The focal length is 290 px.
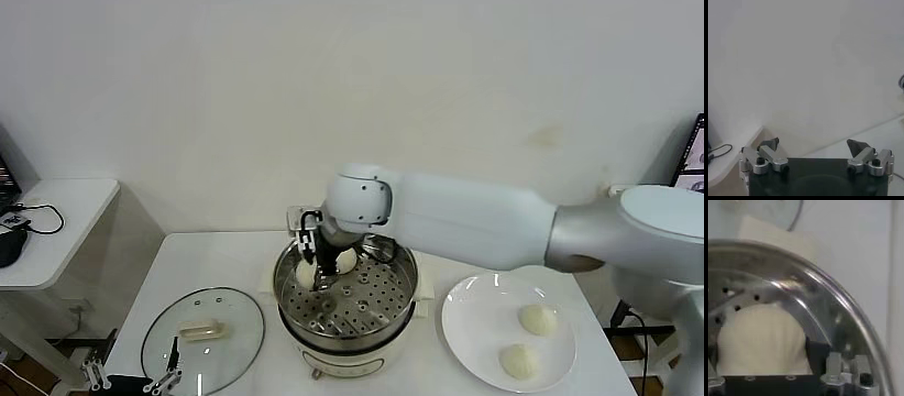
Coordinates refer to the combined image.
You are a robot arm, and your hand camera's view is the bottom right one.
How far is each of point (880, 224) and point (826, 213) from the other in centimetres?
12.2

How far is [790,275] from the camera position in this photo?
276mm

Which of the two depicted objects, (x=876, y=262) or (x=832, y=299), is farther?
(x=876, y=262)

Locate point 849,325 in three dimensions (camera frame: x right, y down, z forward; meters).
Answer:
(0.039, 0.026, 0.284)

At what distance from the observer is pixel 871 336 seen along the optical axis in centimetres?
28.1

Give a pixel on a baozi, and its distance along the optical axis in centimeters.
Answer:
(761, 340), 23.4 centimeters

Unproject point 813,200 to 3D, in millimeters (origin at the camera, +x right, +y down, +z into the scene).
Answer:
(13, -183, 536)

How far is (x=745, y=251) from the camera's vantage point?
240mm

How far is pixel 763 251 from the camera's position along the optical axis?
9.98 inches

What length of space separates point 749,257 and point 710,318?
0.237 feet

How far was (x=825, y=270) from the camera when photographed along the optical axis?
20.66 inches

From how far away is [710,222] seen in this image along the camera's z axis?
0.433 meters

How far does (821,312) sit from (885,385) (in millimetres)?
87

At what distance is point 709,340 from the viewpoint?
0.266m

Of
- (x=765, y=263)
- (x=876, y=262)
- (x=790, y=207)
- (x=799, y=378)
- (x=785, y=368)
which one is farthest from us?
(x=876, y=262)

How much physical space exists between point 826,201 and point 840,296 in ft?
1.083

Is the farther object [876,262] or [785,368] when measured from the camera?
[876,262]

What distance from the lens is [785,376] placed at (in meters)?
0.168
